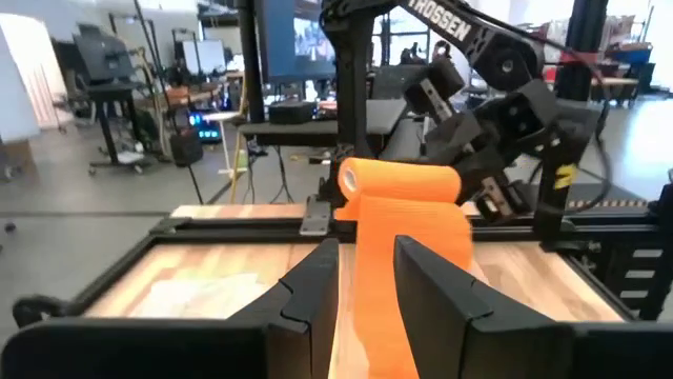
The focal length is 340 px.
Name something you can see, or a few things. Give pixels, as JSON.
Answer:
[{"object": "orange bandage", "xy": [405, 212]}]

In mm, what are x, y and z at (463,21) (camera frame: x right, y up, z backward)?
(148, 204, -403)

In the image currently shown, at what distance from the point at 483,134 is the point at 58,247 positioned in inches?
117.56

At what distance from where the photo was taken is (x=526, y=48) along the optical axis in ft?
1.220

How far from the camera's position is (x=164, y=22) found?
4.488 metres

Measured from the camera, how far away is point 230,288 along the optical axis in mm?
522

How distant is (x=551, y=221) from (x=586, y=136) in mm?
272

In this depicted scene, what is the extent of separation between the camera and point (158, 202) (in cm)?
304.7

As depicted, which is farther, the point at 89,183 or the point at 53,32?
the point at 53,32

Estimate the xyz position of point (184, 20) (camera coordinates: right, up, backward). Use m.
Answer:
(-2.115, 2.350, -4.615)

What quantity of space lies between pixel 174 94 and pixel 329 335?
189.16 inches

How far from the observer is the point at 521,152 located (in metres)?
0.351

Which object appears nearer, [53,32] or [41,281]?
[41,281]

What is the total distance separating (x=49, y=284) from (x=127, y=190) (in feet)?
5.197

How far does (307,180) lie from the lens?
3.243 metres

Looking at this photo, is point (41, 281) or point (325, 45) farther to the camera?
point (41, 281)

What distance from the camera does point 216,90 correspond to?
15.121ft

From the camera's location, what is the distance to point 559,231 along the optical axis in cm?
59.7
